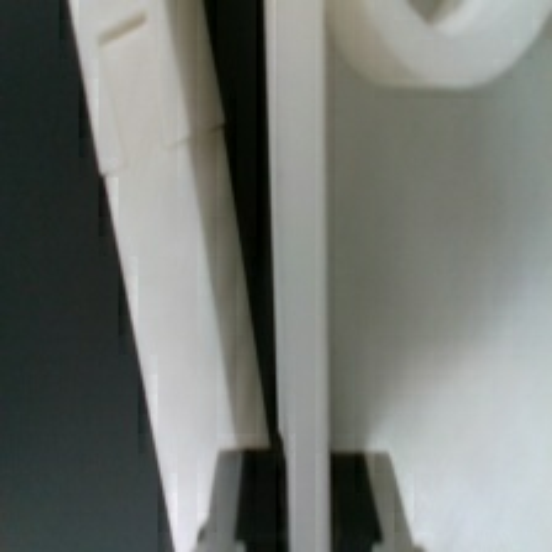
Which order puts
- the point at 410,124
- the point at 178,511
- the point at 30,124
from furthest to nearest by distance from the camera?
1. the point at 30,124
2. the point at 178,511
3. the point at 410,124

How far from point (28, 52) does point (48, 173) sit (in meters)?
0.021

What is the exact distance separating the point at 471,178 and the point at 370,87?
23mm

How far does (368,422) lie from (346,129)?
37 millimetres

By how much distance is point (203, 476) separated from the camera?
9.8 cm

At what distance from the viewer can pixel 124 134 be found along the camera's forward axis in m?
0.087

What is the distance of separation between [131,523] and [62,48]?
90 mm

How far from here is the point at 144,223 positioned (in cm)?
9.0

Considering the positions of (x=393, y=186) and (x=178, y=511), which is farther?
(x=178, y=511)

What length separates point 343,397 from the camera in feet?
0.284

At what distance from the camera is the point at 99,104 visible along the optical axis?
0.285 feet

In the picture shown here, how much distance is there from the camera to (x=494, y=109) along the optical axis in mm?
75

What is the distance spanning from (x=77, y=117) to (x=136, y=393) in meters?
0.052

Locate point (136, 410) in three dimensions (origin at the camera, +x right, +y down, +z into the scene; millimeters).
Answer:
(-48, 26, 130)

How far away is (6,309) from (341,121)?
0.119 metres

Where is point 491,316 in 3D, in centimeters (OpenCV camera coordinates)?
(4.4, 0.5, 8.1)

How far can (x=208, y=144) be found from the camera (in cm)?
9.6

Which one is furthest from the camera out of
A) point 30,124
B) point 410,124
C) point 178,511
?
point 30,124

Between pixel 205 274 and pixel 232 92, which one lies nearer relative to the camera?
pixel 205 274

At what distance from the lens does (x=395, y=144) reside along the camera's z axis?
7.8cm

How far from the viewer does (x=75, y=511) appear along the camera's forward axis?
0.456 ft

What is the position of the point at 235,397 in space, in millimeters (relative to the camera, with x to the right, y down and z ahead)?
(-11, 17, 95)

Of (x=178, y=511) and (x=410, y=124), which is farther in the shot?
(x=178, y=511)
